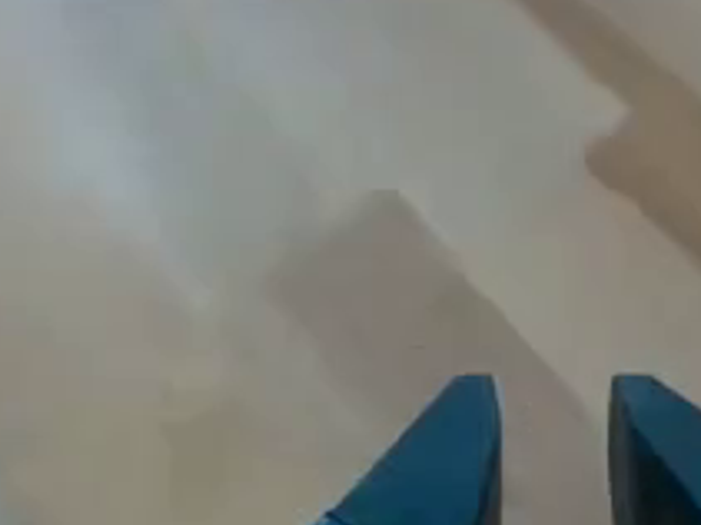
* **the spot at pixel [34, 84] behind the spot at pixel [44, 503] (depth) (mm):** 39
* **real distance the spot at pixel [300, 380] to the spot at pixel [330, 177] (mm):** 40
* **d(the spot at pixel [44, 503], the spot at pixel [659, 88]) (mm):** 135
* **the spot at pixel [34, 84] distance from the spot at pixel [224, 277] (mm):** 66
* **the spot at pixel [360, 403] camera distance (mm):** 190
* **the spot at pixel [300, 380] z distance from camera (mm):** 195
